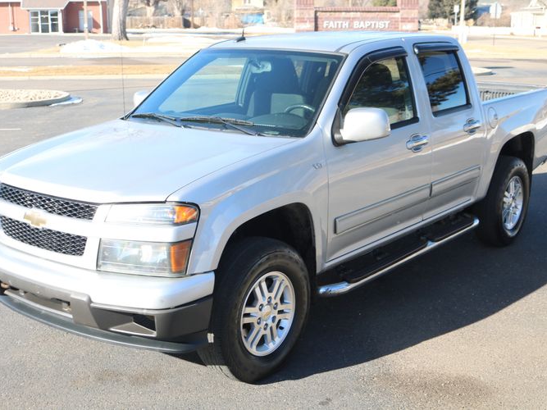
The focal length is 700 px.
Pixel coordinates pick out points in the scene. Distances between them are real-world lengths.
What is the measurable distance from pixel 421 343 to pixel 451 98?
2.08 meters

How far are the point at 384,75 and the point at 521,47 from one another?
45.4m

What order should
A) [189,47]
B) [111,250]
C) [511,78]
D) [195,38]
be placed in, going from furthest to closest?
1. [195,38]
2. [189,47]
3. [511,78]
4. [111,250]

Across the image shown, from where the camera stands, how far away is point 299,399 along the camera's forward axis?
12.8ft

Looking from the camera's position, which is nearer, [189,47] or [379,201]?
[379,201]

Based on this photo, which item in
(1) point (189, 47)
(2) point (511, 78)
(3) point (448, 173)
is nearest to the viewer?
(3) point (448, 173)

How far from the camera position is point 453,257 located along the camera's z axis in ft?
21.1

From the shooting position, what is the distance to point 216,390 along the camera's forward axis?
157 inches

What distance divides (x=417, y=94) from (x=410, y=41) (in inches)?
17.7

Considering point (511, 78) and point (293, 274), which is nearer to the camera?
point (293, 274)

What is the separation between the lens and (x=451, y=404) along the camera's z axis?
12.7 feet

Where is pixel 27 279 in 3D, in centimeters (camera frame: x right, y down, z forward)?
(-131, 40, 373)

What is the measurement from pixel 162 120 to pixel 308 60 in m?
1.10

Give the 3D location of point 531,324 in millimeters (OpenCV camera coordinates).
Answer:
(1823, 842, 4975)

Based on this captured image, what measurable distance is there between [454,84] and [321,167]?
2.06 m

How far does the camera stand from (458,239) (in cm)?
700

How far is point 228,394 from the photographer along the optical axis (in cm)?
394

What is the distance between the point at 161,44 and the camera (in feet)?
153

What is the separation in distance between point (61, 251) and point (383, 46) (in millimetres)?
2689

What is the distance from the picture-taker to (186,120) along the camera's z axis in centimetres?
478

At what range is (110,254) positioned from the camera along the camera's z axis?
140 inches

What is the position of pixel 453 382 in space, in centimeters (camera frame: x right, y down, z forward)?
(105, 104, 412)

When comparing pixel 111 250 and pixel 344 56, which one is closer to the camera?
pixel 111 250
